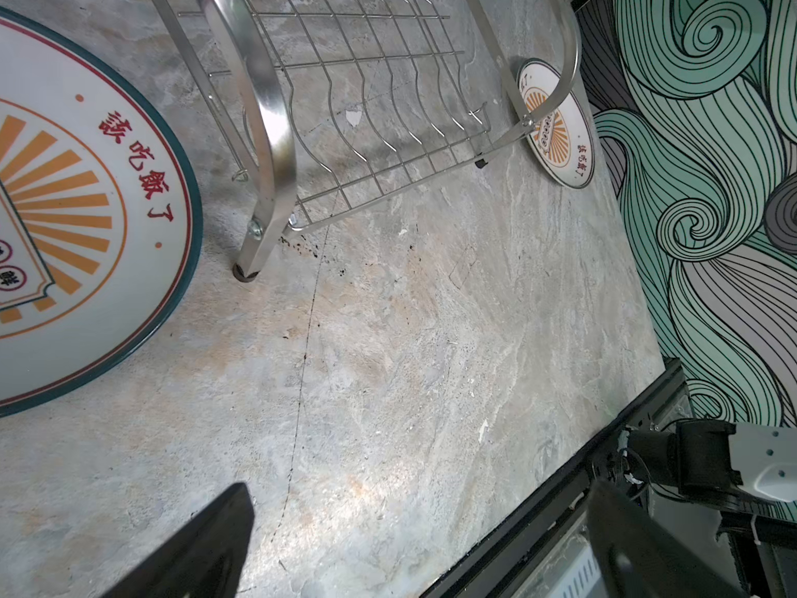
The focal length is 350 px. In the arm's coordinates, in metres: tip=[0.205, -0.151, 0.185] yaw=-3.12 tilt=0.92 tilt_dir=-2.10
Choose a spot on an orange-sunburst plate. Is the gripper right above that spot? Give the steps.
Orange-sunburst plate: pixel (38, 219)
Going straight down, the gripper lands at: (264, 443)
Offset right in the image ≈ -0.130 m
Offset up in the image ≈ 0.115 m
Image right, in the arm's axes = (cos(yaw), sin(yaw)) = (cos(-3.12), sin(-3.12)) = (-1.000, -0.022)
Image up, in the arm's axes = (-sin(yaw), cos(yaw)) = (0.022, -1.000)
Move = offset right * image right + offset up * image up = -0.130 * (-1.000, -0.022) + 0.115 * (0.022, -1.000) = (0.133, -0.112) m
New position = tip + move = (0.205, -0.151) + (0.133, -0.112) = (0.338, -0.263) m
Distance to move = sqrt(0.133^2 + (-0.112)^2) = 0.174 m
Lined up (within 0.02 m)? 0.174 >= 0.02, so no
